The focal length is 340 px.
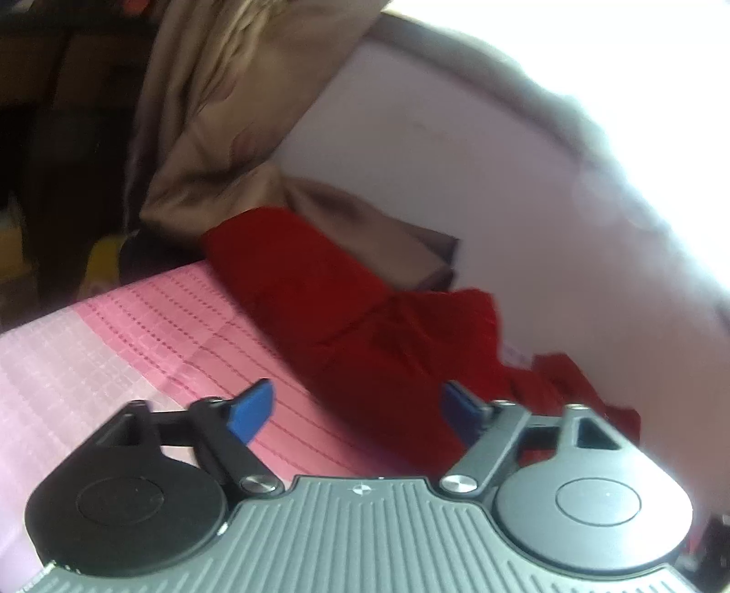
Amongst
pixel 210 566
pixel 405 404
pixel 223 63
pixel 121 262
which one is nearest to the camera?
pixel 210 566

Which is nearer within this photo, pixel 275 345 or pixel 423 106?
pixel 275 345

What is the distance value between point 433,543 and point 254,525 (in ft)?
0.099

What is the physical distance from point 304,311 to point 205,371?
104 millimetres

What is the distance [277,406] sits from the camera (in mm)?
238

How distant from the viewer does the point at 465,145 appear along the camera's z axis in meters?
0.465

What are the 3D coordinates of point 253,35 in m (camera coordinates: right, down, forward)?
(-0.168, -0.421, 0.397)

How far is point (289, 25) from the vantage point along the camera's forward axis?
1.437ft

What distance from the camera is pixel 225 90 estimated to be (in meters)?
0.414

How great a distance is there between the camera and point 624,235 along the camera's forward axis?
399 mm

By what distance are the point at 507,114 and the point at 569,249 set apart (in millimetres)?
221

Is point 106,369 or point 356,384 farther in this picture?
point 356,384

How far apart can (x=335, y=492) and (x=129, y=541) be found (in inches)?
1.60

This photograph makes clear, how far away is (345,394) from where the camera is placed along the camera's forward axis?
259mm

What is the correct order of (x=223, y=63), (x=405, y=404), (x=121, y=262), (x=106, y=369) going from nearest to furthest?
1. (x=106, y=369)
2. (x=405, y=404)
3. (x=223, y=63)
4. (x=121, y=262)

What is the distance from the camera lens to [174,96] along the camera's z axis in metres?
0.413

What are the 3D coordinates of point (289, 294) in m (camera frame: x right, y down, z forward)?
(-0.064, -0.010, 0.305)

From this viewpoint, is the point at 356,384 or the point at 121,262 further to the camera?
the point at 121,262

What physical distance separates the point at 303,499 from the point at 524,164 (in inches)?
20.29

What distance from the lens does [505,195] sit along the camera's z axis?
46.1cm

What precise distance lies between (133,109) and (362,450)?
28.33 inches

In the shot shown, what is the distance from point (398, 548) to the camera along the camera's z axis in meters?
0.045

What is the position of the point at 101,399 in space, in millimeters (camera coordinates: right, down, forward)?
(-159, 57, 162)
